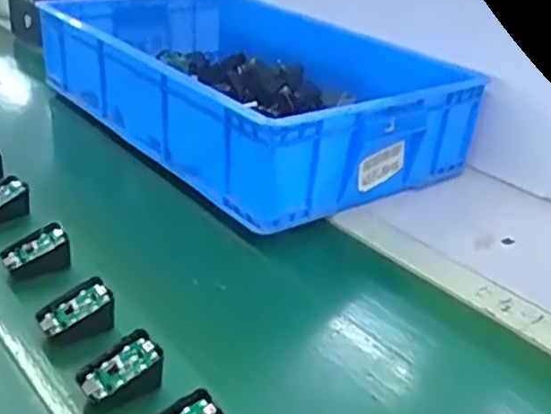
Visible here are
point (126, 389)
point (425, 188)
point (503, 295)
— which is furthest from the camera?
point (425, 188)

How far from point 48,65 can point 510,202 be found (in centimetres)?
81.0

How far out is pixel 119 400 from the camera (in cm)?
55.4

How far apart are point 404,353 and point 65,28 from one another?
0.78 meters

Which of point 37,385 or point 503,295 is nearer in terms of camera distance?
point 37,385

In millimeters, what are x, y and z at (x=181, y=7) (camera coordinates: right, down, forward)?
(-191, -405, 1376)

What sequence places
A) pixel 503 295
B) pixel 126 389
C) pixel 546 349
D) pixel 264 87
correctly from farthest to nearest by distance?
pixel 264 87 > pixel 503 295 > pixel 546 349 > pixel 126 389

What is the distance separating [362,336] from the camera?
0.66 metres

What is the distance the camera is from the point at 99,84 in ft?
3.58

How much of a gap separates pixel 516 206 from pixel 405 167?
6.25 inches

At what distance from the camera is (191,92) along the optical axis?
0.85 metres

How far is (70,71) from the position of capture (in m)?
1.15

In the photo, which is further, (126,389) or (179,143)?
(179,143)

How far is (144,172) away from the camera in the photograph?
1212 millimetres

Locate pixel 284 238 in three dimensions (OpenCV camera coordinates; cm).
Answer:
(1.2, 4.1, 89.5)

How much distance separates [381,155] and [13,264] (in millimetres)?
462

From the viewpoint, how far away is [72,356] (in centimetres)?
61.3

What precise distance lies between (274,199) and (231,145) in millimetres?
83

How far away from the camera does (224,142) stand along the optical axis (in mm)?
806

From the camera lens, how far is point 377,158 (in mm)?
877

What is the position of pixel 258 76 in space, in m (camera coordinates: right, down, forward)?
(-0.027, -0.212, 1.107)

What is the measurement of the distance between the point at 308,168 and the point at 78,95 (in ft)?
1.78

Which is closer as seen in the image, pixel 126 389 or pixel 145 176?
pixel 126 389
